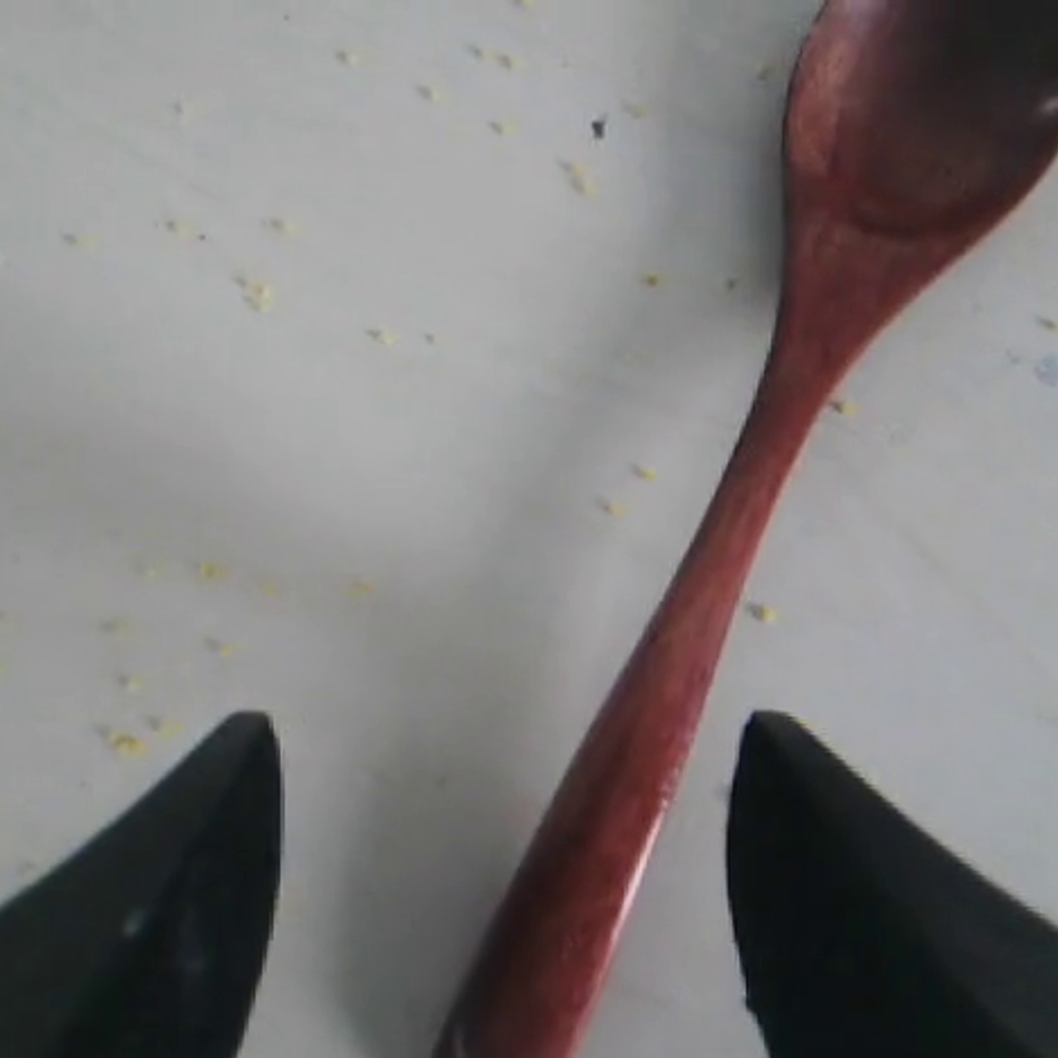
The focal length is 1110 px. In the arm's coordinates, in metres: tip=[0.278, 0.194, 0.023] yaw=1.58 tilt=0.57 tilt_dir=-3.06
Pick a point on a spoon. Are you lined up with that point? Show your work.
Spoon: at (930, 107)
Going straight down, the gripper lands at: (516, 779)
Error right in the picture ≈ 0.059 m
Error up in the picture ≈ 0.097 m
Picture right, in the arm's axes = (cos(yaw), sin(yaw)) = (cos(1.58), sin(1.58)) = (-0.009, 1.000)
Picture up, in the arm's axes = (-sin(yaw), cos(yaw)) = (-1.000, -0.009)
Move = error right × picture right + error up × picture up = 0.059 × (-0.009, 1.000) + 0.097 × (-1.000, -0.009) = (-0.098, 0.058) m
Target = tip + move = (0.278, 0.194) + (-0.098, 0.058) = (0.180, 0.252) m
Length of the move = √((-0.098)² + 0.058²) = 0.114 m
Lined up (within 0.02 m)? 0.114 ≥ 0.02, so no
